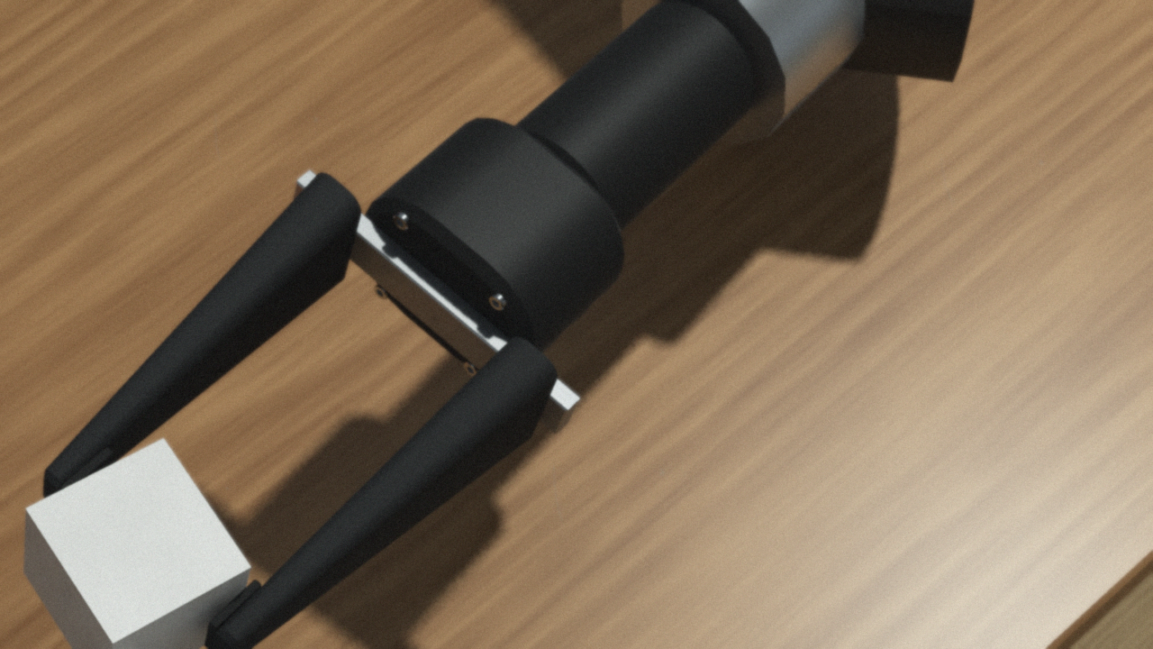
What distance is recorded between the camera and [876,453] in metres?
0.716

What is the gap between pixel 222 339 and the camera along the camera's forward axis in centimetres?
57.3

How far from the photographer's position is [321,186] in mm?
592

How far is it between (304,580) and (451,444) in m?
0.051

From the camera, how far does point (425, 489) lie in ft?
1.853

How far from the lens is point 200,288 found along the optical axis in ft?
2.430

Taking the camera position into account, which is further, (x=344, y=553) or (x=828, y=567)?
(x=828, y=567)

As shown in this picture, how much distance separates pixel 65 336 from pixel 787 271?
239mm

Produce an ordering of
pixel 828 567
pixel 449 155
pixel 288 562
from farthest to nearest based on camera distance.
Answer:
pixel 828 567 > pixel 449 155 > pixel 288 562

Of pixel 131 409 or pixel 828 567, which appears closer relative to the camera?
pixel 131 409

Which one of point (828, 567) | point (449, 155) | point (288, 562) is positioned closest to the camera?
point (288, 562)

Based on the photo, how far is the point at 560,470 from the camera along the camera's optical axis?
0.712 m

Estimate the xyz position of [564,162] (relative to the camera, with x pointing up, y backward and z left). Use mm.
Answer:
(44, -613, 3)

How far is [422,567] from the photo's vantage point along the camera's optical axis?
69.5 cm

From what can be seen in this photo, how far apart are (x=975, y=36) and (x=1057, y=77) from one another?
32 mm

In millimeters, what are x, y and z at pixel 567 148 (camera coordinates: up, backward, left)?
(48, -616, 2)

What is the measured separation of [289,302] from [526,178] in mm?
72

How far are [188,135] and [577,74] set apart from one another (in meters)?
0.184

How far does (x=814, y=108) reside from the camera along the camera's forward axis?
2.553ft

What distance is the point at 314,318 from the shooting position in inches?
28.98

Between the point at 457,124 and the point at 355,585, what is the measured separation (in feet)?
0.565

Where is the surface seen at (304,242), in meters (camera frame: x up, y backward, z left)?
(0.021, -0.585, 0.071)

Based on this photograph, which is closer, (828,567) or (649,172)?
(649,172)
